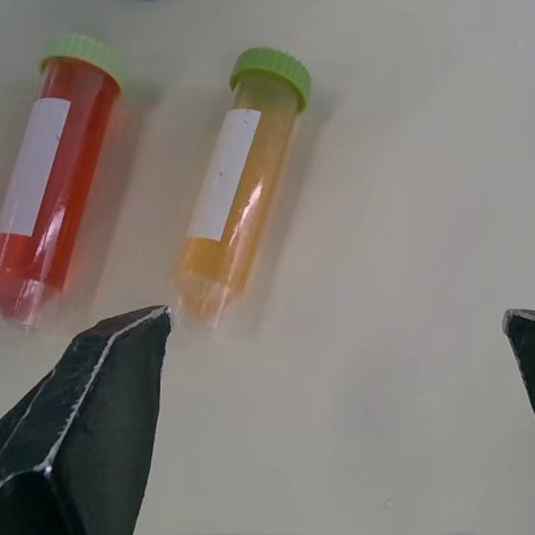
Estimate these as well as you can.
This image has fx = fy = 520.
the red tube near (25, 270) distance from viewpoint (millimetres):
195
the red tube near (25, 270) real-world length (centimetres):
11
